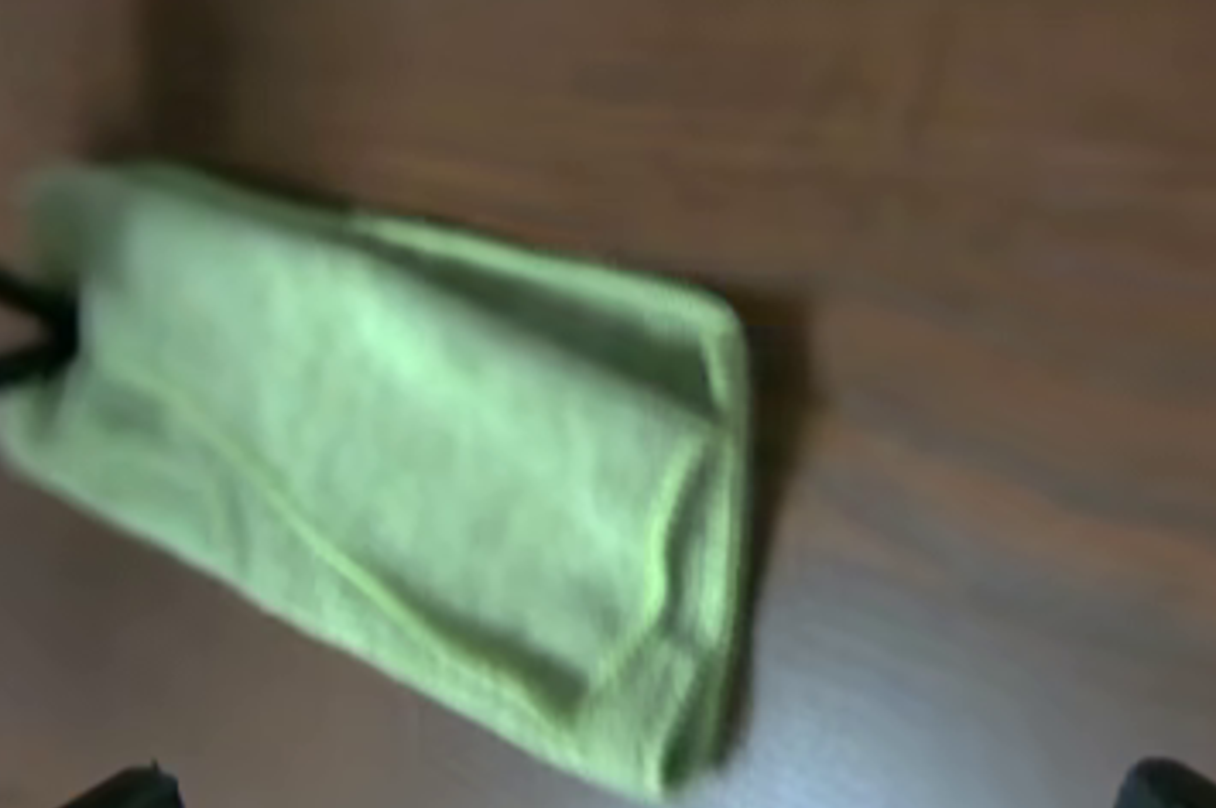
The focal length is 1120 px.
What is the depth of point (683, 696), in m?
0.247
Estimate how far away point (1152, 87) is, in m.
0.202
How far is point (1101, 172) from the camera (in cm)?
20.7
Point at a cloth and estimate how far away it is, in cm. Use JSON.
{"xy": [405, 415], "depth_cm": 30.0}
